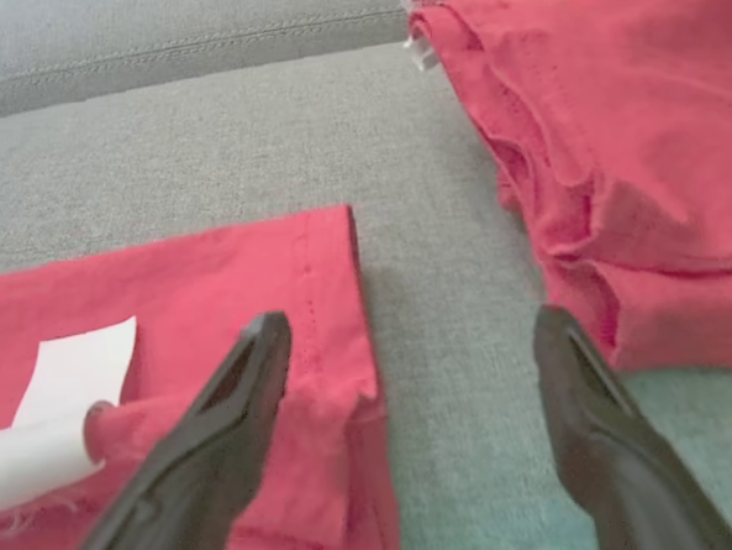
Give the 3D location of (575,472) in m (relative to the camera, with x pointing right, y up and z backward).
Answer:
(0.029, -0.027, -0.081)

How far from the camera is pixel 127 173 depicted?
0.804ft

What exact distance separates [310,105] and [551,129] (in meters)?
0.15

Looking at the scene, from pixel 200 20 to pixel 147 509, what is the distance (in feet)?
1.52

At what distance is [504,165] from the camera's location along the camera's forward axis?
0.525 ft

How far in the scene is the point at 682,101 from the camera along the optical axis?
15.6 cm

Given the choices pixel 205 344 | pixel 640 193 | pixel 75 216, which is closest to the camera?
pixel 640 193

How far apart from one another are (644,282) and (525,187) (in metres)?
0.04

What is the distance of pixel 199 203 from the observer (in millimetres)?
219

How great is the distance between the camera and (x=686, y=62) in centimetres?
17.5

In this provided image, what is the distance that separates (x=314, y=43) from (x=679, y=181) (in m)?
0.37

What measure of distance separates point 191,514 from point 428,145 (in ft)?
0.59

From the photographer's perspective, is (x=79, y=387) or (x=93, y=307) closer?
(x=79, y=387)

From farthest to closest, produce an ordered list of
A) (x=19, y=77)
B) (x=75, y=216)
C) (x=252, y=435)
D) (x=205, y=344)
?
(x=19, y=77) > (x=75, y=216) > (x=205, y=344) > (x=252, y=435)

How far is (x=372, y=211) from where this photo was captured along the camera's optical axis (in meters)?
0.20

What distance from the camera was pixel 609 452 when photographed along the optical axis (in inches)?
2.91

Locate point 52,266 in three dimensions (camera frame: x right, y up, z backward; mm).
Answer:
(-89, 2, -179)

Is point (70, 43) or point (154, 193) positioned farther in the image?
point (70, 43)

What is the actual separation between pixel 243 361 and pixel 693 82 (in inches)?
5.75

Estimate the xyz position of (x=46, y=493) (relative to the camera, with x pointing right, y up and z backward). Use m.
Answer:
(-0.063, -0.043, -0.122)

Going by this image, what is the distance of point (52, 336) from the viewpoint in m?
0.16

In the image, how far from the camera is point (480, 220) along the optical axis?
192mm
